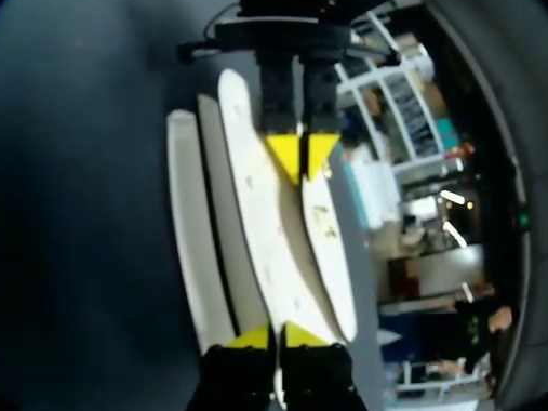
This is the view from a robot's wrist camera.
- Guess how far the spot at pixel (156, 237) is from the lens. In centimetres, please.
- 11.5 cm.
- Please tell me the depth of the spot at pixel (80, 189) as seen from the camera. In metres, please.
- 0.085 m.
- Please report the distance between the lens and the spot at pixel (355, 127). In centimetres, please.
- 288.0 cm.
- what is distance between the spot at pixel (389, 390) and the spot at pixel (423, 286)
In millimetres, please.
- 2093 mm.
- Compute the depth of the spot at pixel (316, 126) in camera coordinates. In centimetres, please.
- 14.9 cm.
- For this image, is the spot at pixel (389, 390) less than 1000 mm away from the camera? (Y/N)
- N.
